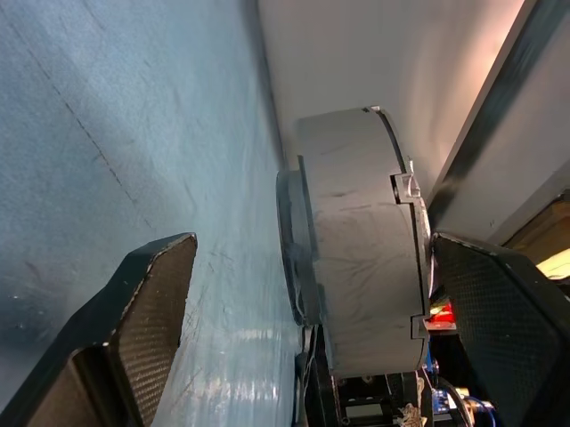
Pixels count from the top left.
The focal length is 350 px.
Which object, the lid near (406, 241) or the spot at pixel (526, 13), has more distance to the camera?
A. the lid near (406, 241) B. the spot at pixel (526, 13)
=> B.
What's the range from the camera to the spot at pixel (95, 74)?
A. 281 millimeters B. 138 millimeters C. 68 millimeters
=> B.
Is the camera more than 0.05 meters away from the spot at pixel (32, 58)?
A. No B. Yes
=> B.
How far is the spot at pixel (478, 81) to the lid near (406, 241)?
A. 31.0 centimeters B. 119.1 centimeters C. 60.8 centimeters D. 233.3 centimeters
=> C.
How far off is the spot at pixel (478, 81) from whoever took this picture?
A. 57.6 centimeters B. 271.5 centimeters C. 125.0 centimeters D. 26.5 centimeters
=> A.
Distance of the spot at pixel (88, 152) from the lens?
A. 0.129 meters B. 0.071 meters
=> A.
